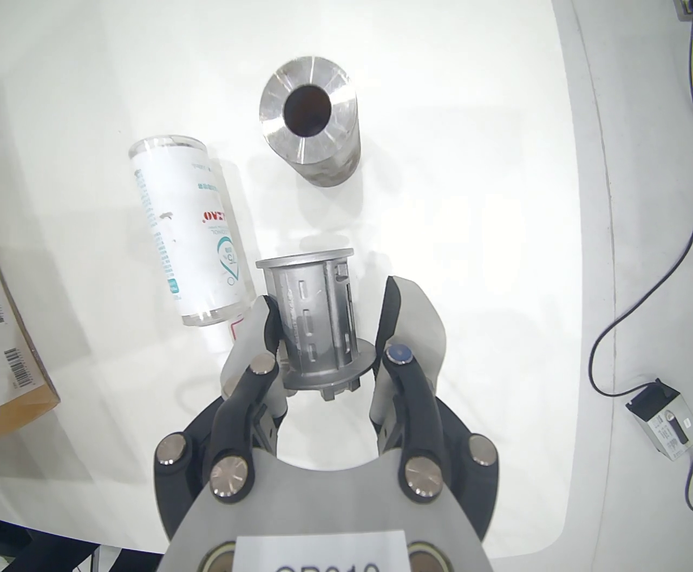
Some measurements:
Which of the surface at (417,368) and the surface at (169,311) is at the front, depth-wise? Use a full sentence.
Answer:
Looking at the surface at (417,368) and the surface at (169,311), the camera sits closer to the surface at (417,368).
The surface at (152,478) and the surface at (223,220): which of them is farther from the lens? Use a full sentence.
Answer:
Of the surface at (152,478) and the surface at (223,220), the one sitting further away is the surface at (152,478).
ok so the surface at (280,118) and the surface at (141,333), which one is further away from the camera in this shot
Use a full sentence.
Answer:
Between the surface at (280,118) and the surface at (141,333), the greater distance from the camera belongs to the surface at (141,333).
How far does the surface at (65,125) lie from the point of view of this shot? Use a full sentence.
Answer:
The surface at (65,125) is at a depth of 15.8 cm.
